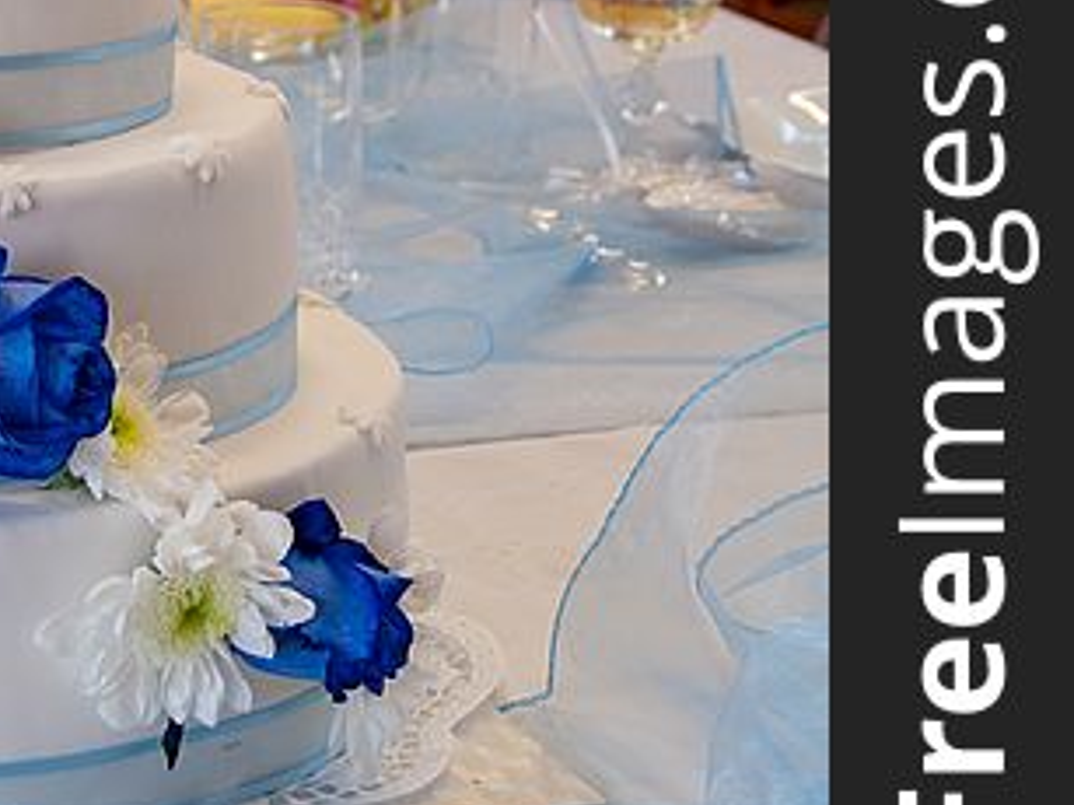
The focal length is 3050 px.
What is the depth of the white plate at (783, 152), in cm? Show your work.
Edges: (804, 90), (804, 199)
Physical size ≈ 7.1 cm
Size in the image = 199 − 90 = 109 px
Depth = focal length × physical size / size in the image = 3050 × 7.1 / 109 = 198.7 cm
